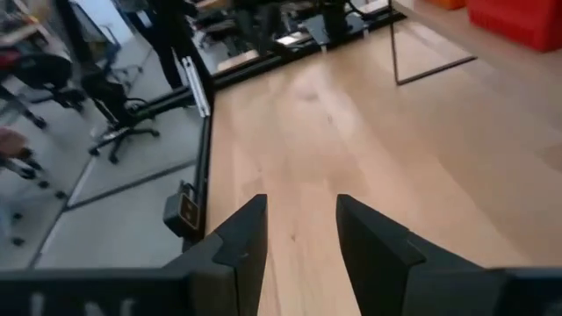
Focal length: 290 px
**Question:** Could you tell me the side and height adjustment to line the gripper up with the red basket at pixel <525, 20> in centimetres?
**Answer:** Right by 18.6 cm, then up by 8.0 cm

**Question:** Forward distance along the gripper's pointing direction, fingertips to the red basket at pixel <525, 20> in centimetres?
**Answer:** 15.6 cm

